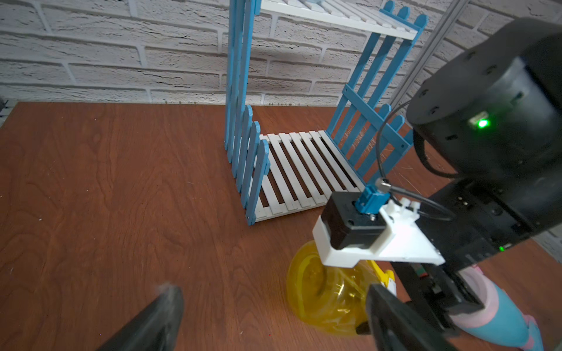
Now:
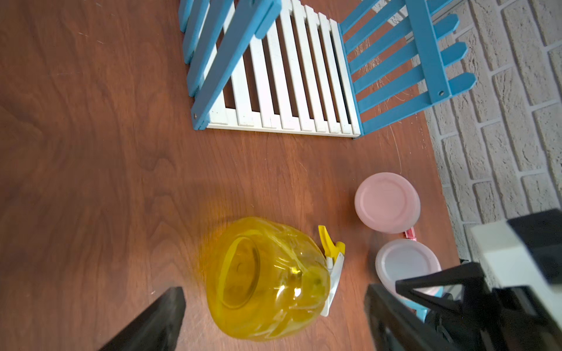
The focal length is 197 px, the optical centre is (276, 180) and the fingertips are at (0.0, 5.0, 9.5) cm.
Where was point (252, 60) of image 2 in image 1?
[273, 176]
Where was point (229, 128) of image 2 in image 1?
[268, 218]
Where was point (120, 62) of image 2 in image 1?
[209, 204]
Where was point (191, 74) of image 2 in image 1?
[242, 196]
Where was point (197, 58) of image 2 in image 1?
[244, 187]
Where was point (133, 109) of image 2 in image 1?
[217, 224]
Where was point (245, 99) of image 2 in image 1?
[274, 198]
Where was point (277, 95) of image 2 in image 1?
[293, 189]
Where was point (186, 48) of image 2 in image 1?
[238, 185]
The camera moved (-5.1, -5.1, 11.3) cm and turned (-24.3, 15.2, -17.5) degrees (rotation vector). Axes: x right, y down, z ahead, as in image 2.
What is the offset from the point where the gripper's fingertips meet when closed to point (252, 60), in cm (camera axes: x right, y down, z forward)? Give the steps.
Match in image 1: (273, 176)
Lens distortion: small
Without the rotation = (273, 176) rotated by (24.3, -15.2, 17.5) degrees = (232, 75)
Disparity in x = 232 − 252 = -20 px
Pixels from centre = 232 − 276 = -44 px
Depth = (focal length × move right − pixels from centre × move ahead) / disparity = (197 × (-5.1) − (-44) × 11.3) / (-20) = (-1004.7 − (-497.2)) / (-20) = -507.5 / (-20) = 25.4 cm
Right of the camera ≈ -3.0 cm
Down from the camera ≈ -14.6 cm
Offset = (right, down, depth) − fingertips = (-3.0, -14.6, 25.4) − (0.0, 5.0, 9.5) = (-3.0, -19.6, 15.9) cm
Is that point where the fingertips would close? no
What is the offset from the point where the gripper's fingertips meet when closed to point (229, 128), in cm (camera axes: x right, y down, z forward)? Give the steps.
Match in image 1: (268, 218)
Lens distortion: small
Without the rotation = (268, 218) rotated by (24.3, -15.2, 17.5) degrees = (215, 121)
Disparity in x = 215 − 229 = -14 px
Pixels from centre = 215 − 276 = -61 px
Depth = (focal length × move right − pixels from centre × move ahead) / disparity = (197 × (-5.1) − (-61) × 11.3) / (-14) = (-1004.7 − (-689.3)) / (-14) = -315.4 / (-14) = 22.5 cm
Right of the camera ≈ -5.4 cm
Down from the camera ≈ -5.7 cm
Offset = (right, down, depth) − fingertips = (-5.4, -5.7, 22.5) − (0.0, 5.0, 9.5) = (-5.4, -10.7, 13.0) cm
Is that point where the fingertips would close? no
